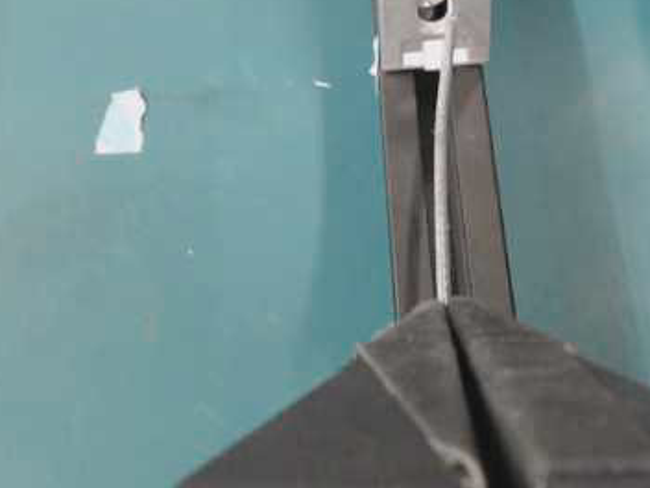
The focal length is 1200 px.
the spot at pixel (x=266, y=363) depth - 24 cm
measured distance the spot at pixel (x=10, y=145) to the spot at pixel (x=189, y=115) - 4 cm
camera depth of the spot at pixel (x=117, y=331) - 24 cm
